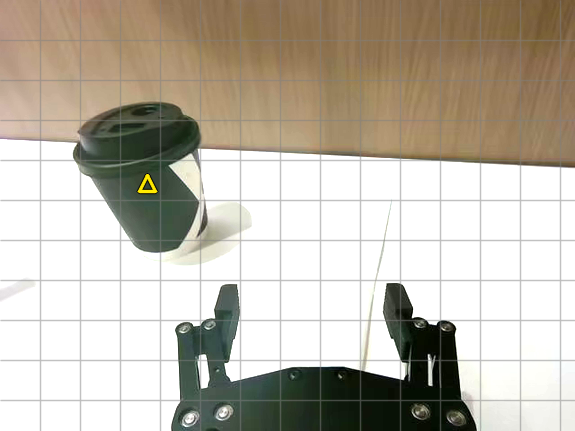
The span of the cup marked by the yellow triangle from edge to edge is 2.9 inches.
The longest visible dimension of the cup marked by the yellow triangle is 4.7 inches.
